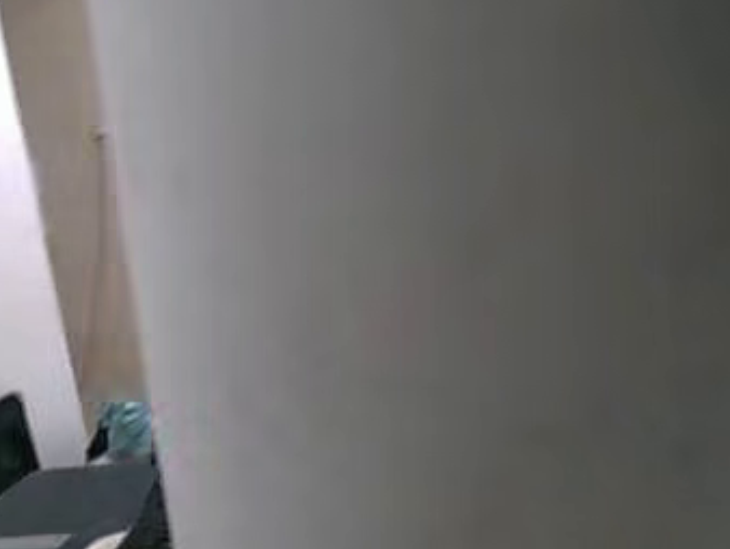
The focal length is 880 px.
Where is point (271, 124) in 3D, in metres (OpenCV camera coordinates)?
(-0.005, -0.007, 0.044)

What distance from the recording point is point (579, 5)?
3.9 centimetres

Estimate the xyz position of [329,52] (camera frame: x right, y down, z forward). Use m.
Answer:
(-0.002, -0.010, 0.042)

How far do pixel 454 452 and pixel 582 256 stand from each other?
0.013m

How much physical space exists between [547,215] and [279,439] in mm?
20

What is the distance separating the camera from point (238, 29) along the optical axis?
4.4 centimetres

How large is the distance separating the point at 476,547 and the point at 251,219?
0.022 metres

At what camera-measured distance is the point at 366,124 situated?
0.140 ft

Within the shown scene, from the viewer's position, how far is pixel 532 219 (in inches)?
1.66

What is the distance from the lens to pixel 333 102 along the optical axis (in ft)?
0.140

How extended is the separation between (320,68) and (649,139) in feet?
0.051

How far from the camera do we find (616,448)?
0.045 metres

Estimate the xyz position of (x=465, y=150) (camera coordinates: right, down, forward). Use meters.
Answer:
(0.005, -0.006, 0.042)

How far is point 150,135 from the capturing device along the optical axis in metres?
0.050

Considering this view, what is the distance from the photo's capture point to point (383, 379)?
46mm

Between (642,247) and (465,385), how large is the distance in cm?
1.1

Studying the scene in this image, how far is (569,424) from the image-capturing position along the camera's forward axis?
0.045 meters
